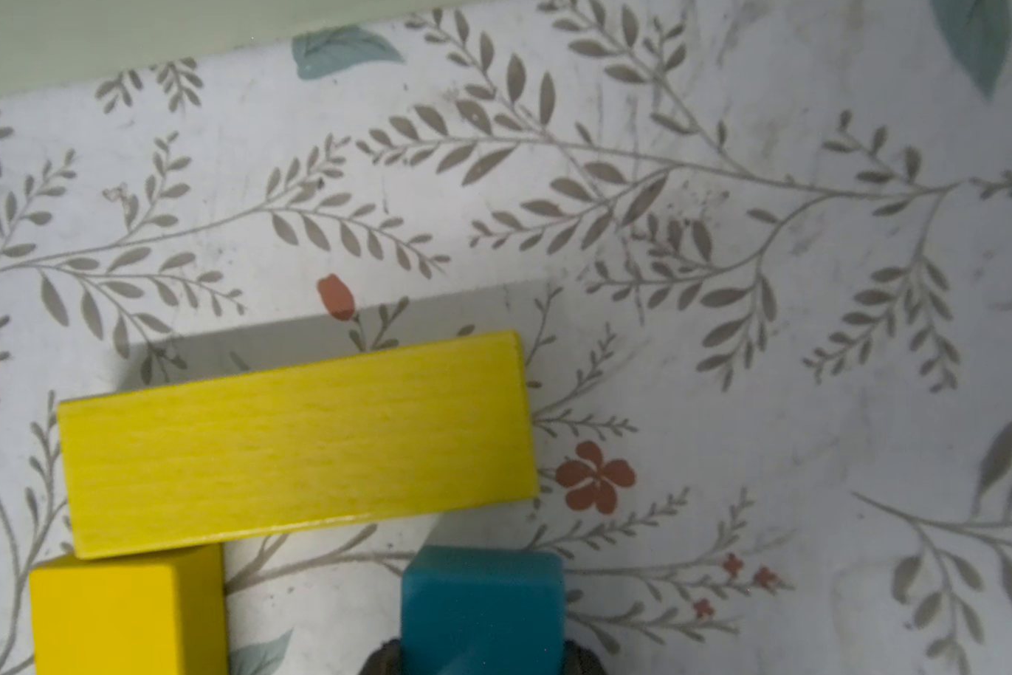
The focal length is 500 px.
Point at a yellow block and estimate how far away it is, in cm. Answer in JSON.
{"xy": [384, 434], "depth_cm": 9.0}
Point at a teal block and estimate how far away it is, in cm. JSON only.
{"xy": [482, 600], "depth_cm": 8.2}
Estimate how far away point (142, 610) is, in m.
0.09
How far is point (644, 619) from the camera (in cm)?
10.2
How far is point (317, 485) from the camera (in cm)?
9.2
